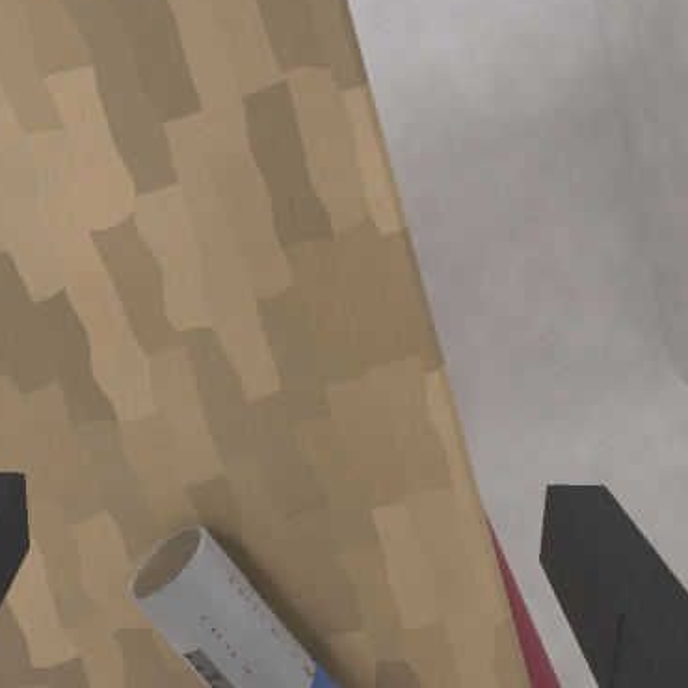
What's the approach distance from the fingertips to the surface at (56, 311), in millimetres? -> Still 40 mm.
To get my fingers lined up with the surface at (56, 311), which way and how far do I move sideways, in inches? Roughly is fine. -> About 2 in left.
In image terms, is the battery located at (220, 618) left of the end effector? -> yes
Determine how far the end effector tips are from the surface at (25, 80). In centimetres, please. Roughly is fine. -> About 10 cm from the surface at (25, 80).
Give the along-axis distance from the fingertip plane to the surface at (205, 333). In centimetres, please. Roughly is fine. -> Approx. 4 cm.
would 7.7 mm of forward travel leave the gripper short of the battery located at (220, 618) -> yes
